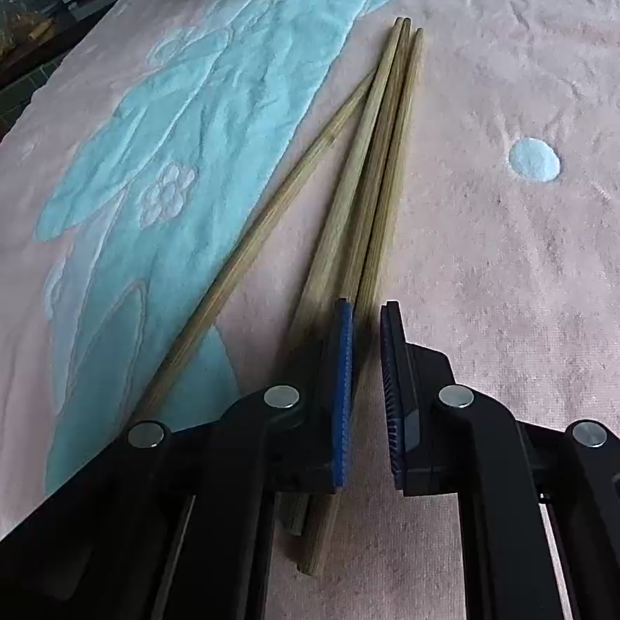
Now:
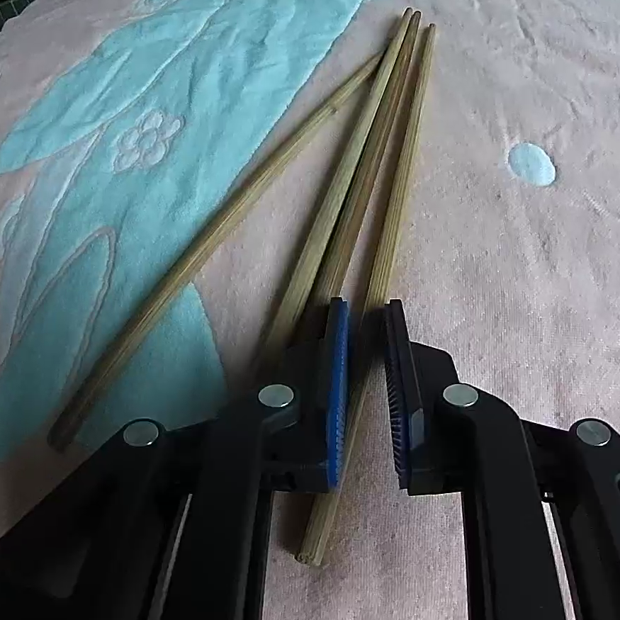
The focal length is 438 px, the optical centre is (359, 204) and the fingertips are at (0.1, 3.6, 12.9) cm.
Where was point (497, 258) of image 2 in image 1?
[498, 267]
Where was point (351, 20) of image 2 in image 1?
[346, 40]
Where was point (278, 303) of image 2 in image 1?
[287, 332]
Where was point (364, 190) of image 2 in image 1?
[362, 215]
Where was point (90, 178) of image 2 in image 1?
[121, 236]
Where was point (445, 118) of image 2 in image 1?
[440, 126]
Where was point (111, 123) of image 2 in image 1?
[135, 181]
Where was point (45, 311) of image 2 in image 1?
[92, 362]
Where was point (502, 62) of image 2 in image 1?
[497, 54]
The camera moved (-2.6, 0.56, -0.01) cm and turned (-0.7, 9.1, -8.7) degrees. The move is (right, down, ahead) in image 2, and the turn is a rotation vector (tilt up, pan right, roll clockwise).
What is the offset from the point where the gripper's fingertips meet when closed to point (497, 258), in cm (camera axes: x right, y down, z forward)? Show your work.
Same point in image 1: (498, 267)
Lens distortion: small
Corrected for the turn = (498, 267) rotated by (0.7, -9.1, 8.7) degrees = (414, 274)
Parallax in x = 414 - 497 = -83 px
Pixels from centre = 414 - 359 = 55 px
Depth = (focal length × move right - pixels from centre × move ahead) / parallax = (438 × (-2.6) - 55 × (-0.01)) / (-83) = (-1138.8 - (-0.55)) / (-83) = -1138.25 / (-83) = 13.7 cm
Right of the camera ≈ 4.5 cm
Down from the camera ≈ 1.7 cm
From the fingertips = (right, down, depth) - fingertips = (4.5, 1.7, 13.7) - (0.1, 3.6, 12.9) = (4.4, -1.9, 0.8) cm
Between the fingers? maybe
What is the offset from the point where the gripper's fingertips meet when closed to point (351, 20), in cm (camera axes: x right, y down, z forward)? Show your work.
Same point in image 1: (346, 40)
Lens distortion: small
Corrected for the turn = (346, 40) rotated by (0.7, -9.1, 8.7) degrees = (302, 26)
Parallax in x = 302 - 351 = -49 px
Pixels from centre = 302 - 359 = -57 px
Depth = (focal length × move right - pixels from centre × move ahead) / parallax = (438 × (-2.6) - (-57) × (-0.01)) / (-49) = (-1138.8 - 0.57) / (-49) = -1139.37 / (-49) = 23.3 cm
Right of the camera ≈ -0.4 cm
Down from the camera ≈ -10.5 cm
From the fingertips = (right, down, depth) - fingertips = (-0.4, -10.5, 23.3) - (0.1, 3.6, 12.9) = (-0.5, -14.1, 10.4) cm
Between the fingers? no
